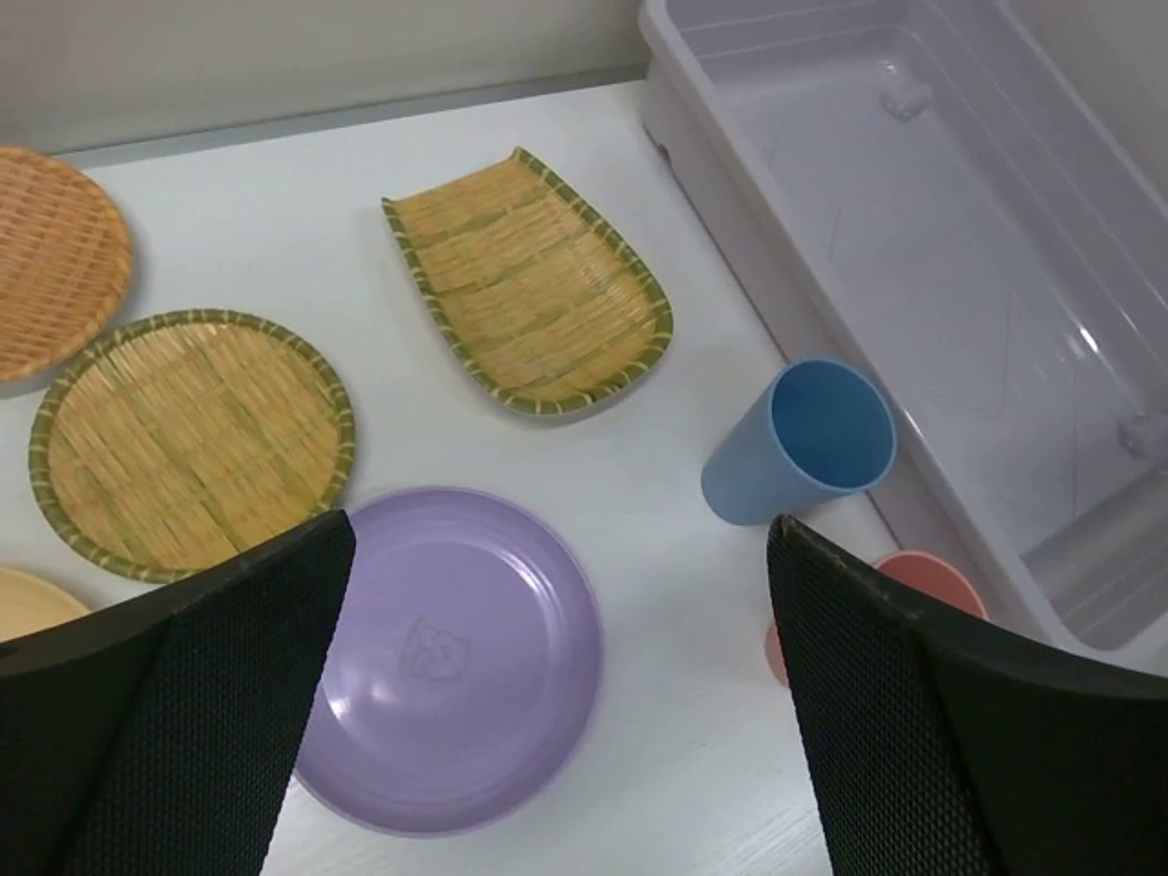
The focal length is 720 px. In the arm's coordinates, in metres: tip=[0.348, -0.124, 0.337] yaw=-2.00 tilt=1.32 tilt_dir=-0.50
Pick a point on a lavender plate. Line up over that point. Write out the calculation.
Lavender plate: at (460, 683)
Where the gripper would land: (438, 686)
Error right in the picture ≈ 0.013 m
Error up in the picture ≈ 0.003 m
Picture right, in the arm's axes = (cos(yaw), sin(yaw)) = (cos(-2.00), sin(-2.00)) = (-0.416, -0.909)
Picture up, in the arm's axes = (-sin(yaw), cos(yaw)) = (0.909, -0.416)
Move = error right · picture right + error up · picture up = 0.013 · (-0.416, -0.909) + 0.003 · (0.909, -0.416) = (-0.003, -0.013) m
Target = tip + move = (0.348, -0.124) + (-0.003, -0.013) = (0.345, -0.137) m
Distance to move = √((-0.003)² + (-0.013)²) = 0.013 m
Already lined up (within 0.02 m)? 0.013 < 0.02, so yes
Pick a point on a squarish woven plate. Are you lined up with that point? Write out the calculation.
Squarish woven plate: at (544, 305)
Where the gripper would land: (438, 686)
Error right in the picture ≈ 0.054 m
Error up in the picture ≈ 0.276 m
Picture right, in the arm's axes = (cos(yaw), sin(yaw)) = (cos(-2.00), sin(-2.00)) = (-0.416, -0.909)
Picture up, in the arm's axes = (-sin(yaw), cos(yaw)) = (0.909, -0.416)
Move = error right · picture right + error up · picture up = 0.054 · (-0.416, -0.909) + 0.276 · (0.909, -0.416) = (0.228, -0.164) m
Target = tip + move = (0.348, -0.124) + (0.228, -0.164) = (0.576, -0.288) m
Distance to move = √(0.228² + (-0.164)²) = 0.281 m
Lined up (within 0.02 m)? 0.281 ≥ 0.02, so no
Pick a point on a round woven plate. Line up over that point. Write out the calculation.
Round woven plate: at (192, 437)
Where the gripper would land: (438, 686)
Error right in the picture ≈ -0.164 m
Error up in the picture ≈ 0.140 m
Picture right, in the arm's axes = (cos(yaw), sin(yaw)) = (cos(-2.00), sin(-2.00)) = (-0.416, -0.909)
Picture up, in the arm's axes = (-sin(yaw), cos(yaw)) = (0.909, -0.416)
Move = error right · picture right + error up · picture up = -0.164 · (-0.416, -0.909) + 0.140 · (0.909, -0.416) = (0.195, 0.091) m
Target = tip + move = (0.348, -0.124) + (0.195, 0.091) = (0.543, -0.033) m
Distance to move = √(0.195² + 0.091²) = 0.215 m
Already lined up (within 0.02 m)? 0.215 ≥ 0.02, so no
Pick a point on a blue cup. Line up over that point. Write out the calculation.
Blue cup: at (813, 442)
Where the gripper would land: (438, 686)
Error right in the picture ≈ 0.237 m
Error up in the picture ≈ 0.164 m
Picture right, in the arm's axes = (cos(yaw), sin(yaw)) = (cos(-2.00), sin(-2.00)) = (-0.416, -0.909)
Picture up, in the arm's axes = (-sin(yaw), cos(yaw)) = (0.909, -0.416)
Move = error right · picture right + error up · picture up = 0.237 · (-0.416, -0.909) + 0.164 · (0.909, -0.416) = (0.050, -0.284) m
Target = tip + move = (0.348, -0.124) + (0.050, -0.284) = (0.398, -0.408) m
Distance to move = √(0.050² + (-0.284)²) = 0.288 m
Already lined up (within 0.02 m)? 0.288 ≥ 0.02, so no
